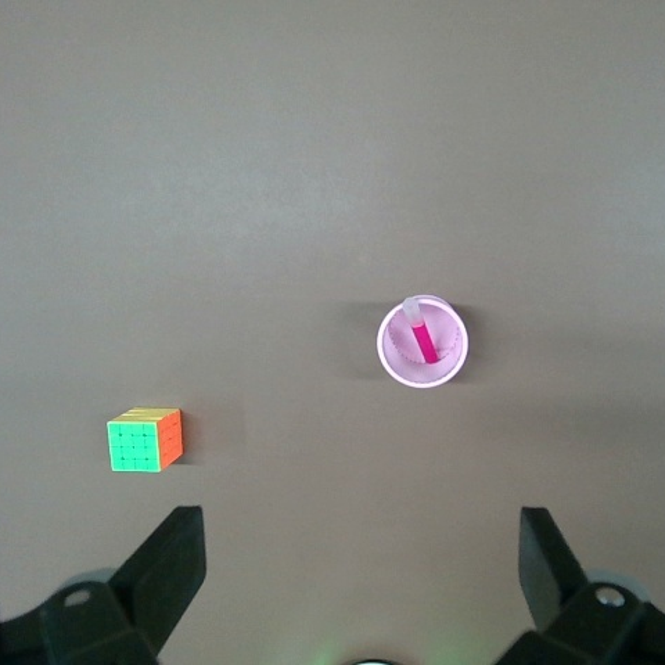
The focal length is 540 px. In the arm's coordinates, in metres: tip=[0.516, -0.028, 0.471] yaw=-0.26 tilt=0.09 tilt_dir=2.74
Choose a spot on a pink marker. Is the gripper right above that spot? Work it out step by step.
Pink marker: pixel (412, 308)
Where the gripper would land: (424, 362)
Offset right in the picture ≈ -0.007 m
Offset up in the picture ≈ 0.063 m
Picture right, in the arm's axes = (cos(yaw), sin(yaw)) = (cos(-0.26), sin(-0.26)) = (0.966, -0.257)
Picture up, in the arm's axes = (-sin(yaw), cos(yaw)) = (0.257, 0.966)
Move = offset right × picture right + offset up × picture up = -0.007 × (0.966, -0.257) + 0.063 × (0.257, 0.966) = (0.009, 0.063) m
Target = tip + move = (0.516, -0.028) + (0.009, 0.063) = (0.525, 0.035) m
Length of the move = √(0.009² + 0.063²) = 0.064 m
Lined up (within 0.02 m)? 0.064 ≥ 0.02, so no
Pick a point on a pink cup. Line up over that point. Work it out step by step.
Pink cup: pixel (399, 363)
Where the gripper would land: (424, 362)
Offset right in the picture ≈ -0.026 m
Offset up in the picture ≈ 0.003 m
Picture right, in the arm's axes = (cos(yaw), sin(yaw)) = (cos(-0.26), sin(-0.26)) = (0.966, -0.257)
Picture up, in the arm's axes = (-sin(yaw), cos(yaw)) = (0.257, 0.966)
Move = offset right × picture right + offset up × picture up = -0.026 × (0.966, -0.257) + 0.003 × (0.257, 0.966) = (-0.024, 0.010) m
Target = tip + move = (0.516, -0.028) + (-0.024, 0.010) = (0.492, -0.018) m
Length of the move = √((-0.024)² + 0.010²) = 0.026 m
Already lined up (within 0.02 m)? 0.026 ≥ 0.02, so no
